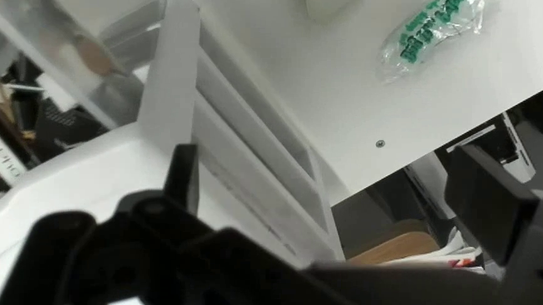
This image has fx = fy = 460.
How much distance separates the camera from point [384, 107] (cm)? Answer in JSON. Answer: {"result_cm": 38.8}
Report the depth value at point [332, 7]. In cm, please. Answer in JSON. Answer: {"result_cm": 31.4}
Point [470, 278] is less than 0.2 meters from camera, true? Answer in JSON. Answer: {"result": true}
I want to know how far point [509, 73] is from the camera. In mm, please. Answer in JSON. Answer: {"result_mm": 378}
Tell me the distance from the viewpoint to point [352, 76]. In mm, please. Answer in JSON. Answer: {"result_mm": 366}
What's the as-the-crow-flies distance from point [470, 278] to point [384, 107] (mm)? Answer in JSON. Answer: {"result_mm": 302}
